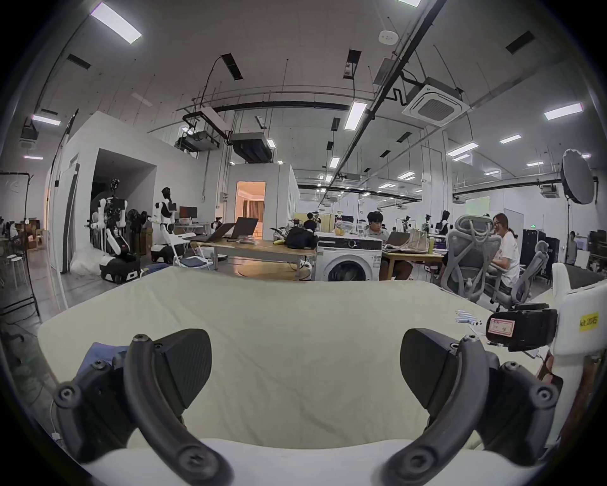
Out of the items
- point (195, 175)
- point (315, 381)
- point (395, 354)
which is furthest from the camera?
point (195, 175)

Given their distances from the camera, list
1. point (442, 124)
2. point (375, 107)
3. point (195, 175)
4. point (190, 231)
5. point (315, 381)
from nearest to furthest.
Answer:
1. point (315, 381)
2. point (442, 124)
3. point (375, 107)
4. point (190, 231)
5. point (195, 175)

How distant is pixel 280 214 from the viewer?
252.44 inches

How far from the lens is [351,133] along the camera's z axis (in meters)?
7.009

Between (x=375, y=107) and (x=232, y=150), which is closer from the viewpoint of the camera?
(x=375, y=107)

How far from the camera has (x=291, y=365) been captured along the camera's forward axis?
0.403 meters

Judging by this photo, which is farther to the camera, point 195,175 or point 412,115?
point 195,175

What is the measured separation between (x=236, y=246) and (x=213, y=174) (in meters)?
5.530

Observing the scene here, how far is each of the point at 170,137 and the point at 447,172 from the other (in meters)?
9.991

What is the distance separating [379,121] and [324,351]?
25.956 feet

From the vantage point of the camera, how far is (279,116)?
6007 mm

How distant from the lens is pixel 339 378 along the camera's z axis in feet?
1.172

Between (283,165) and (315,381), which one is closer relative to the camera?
(315,381)

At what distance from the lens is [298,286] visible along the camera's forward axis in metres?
1.078

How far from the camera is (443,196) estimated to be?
534.2cm

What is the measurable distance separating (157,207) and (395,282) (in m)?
3.966

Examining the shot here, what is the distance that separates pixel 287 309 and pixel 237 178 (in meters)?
6.486

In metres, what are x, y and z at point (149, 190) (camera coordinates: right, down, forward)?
(-4.081, -1.413, 3.487)

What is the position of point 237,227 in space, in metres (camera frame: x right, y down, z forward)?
(-0.598, -0.150, 1.545)

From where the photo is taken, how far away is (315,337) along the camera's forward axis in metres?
0.544

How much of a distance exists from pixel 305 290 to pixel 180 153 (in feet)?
19.258

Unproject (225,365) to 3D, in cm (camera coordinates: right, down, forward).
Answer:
(-19.7, 30.9, 36.0)

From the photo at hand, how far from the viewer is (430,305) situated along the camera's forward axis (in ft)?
2.527
